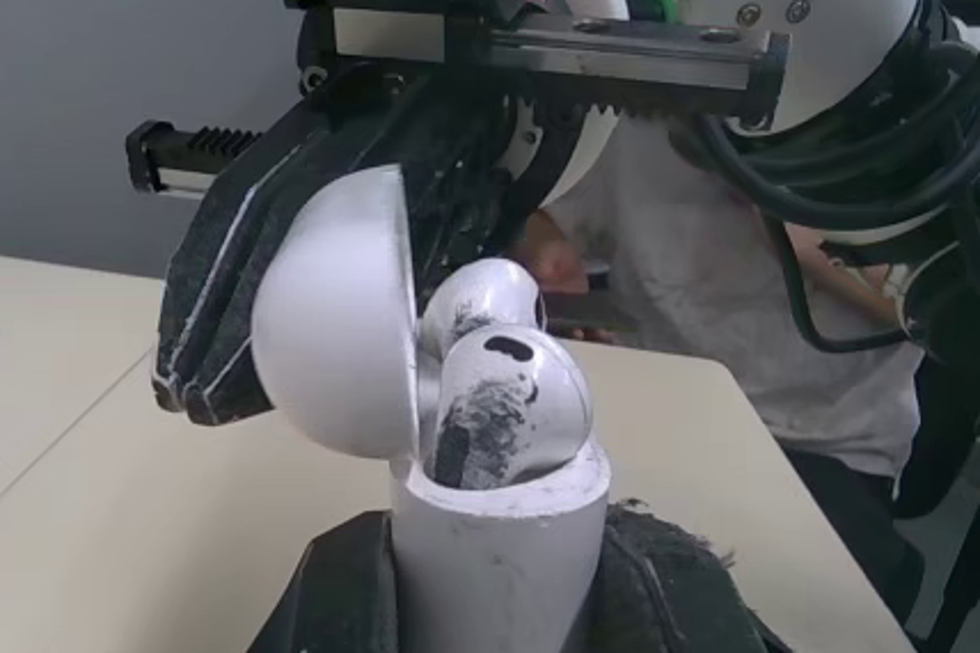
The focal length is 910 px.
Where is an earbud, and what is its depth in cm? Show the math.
Position in the image: (516, 420)
Endpoints: (509, 326), (509, 484)
Span in the image = 484 - 326 = 158 px
Physical span ~ 1.4 cm
Depth = focal length * physical span / span in the image = 910 * 1.4 / 158 = 8.1 cm
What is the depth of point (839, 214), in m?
0.230
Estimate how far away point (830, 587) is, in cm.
40.7
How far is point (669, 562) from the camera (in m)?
0.076
